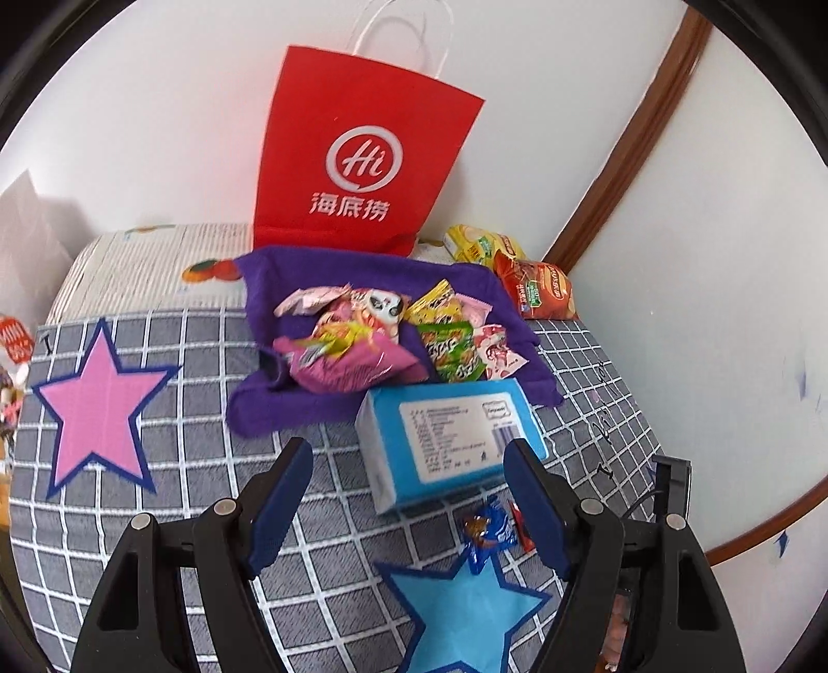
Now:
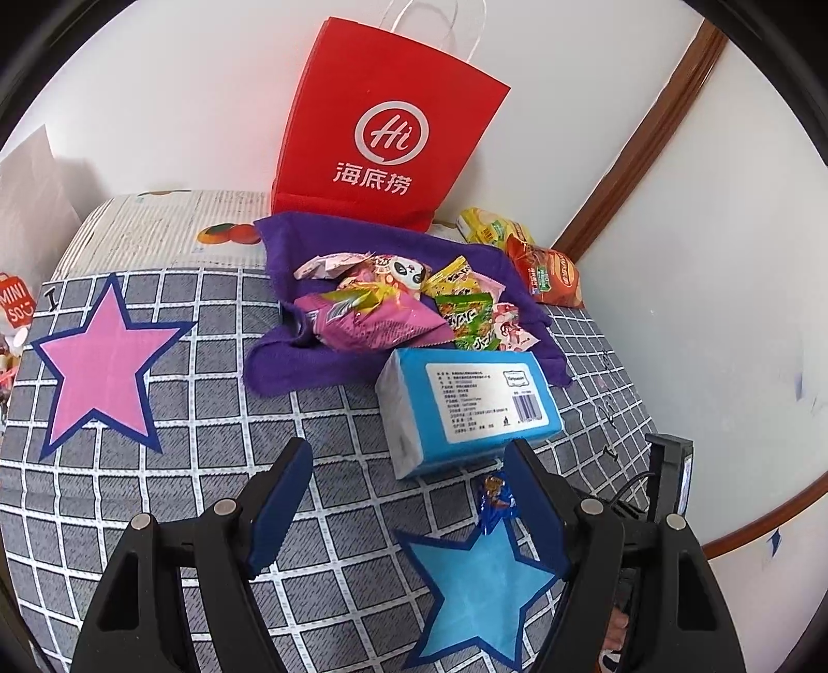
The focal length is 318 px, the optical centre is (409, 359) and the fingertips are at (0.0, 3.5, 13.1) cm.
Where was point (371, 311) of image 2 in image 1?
[342, 355]
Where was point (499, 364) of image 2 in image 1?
[479, 396]
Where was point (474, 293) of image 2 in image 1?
[455, 321]
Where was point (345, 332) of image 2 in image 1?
[316, 378]
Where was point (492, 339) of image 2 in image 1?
[477, 366]
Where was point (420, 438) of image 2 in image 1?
[393, 479]
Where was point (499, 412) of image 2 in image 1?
[477, 447]
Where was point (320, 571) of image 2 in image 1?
[305, 601]
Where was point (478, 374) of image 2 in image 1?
[456, 409]
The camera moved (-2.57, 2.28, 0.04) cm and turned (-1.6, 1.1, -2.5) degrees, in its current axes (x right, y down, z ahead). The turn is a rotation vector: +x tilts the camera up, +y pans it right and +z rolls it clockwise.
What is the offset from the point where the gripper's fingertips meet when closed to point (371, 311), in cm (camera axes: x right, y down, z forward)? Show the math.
In image 1: (342, 355)
Lens distortion: small
With the camera's turn undone = (342, 355) rotated by (1.6, -1.1, 2.5) degrees = (336, 343)
Parallax in x = 336 − 371 = -35 px
Pixels from centre = 336 − 409 = -73 px
Depth = (focal length × move right − pixels from centre × move ahead) ÷ parallax = (318 × (-2.57) − (-73) × 0.04) ÷ (-35) = (-817.26 − (-2.92)) ÷ (-35) = -814.34 ÷ (-35) = 23.3 cm
Right of the camera = (x − centre x) × depth ÷ focal length = (371 − 409) × 23.3 ÷ 318 = -2.8 cm
Down from the camera = (y − centre y) × depth ÷ focal length = (311 − 359) × 23.3 ÷ 318 = -3.5 cm
Offset = (right, down, depth) − fingertips = (-2.8, -3.5, 23.3) − (0.0, 3.5, 13.1) = (-2.8, -7.0, 10.2) cm
Would closing now pinch that exact spot? no
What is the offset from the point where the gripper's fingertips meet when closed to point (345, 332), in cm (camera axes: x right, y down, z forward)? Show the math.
In image 1: (316, 378)
Lens distortion: small
With the camera's turn undone = (316, 378) rotated by (1.6, -1.1, 2.5) degrees = (309, 365)
Parallax in x = 309 − 345 = -36 px
Pixels from centre = 309 − 409 = -100 px
Depth = (focal length × move right − pixels from centre × move ahead) ÷ parallax = (318 × (-2.57) − (-100) × 0.04) ÷ (-36) = (-817.26 − (-4)) ÷ (-36) = -813.26 ÷ (-36) = 22.6 cm
Right of the camera = (x − centre x) × depth ÷ focal length = (345 − 409) × 22.6 ÷ 318 = -4.5 cm
Down from the camera = (y − centre y) × depth ÷ focal length = (332 − 359) × 22.6 ÷ 318 = -1.9 cm
Offset = (right, down, depth) − fingertips = (-4.5, -1.9, 22.6) − (0.0, 3.5, 13.1) = (-4.5, -5.4, 9.5) cm
Would closing now pinch that exact spot? no
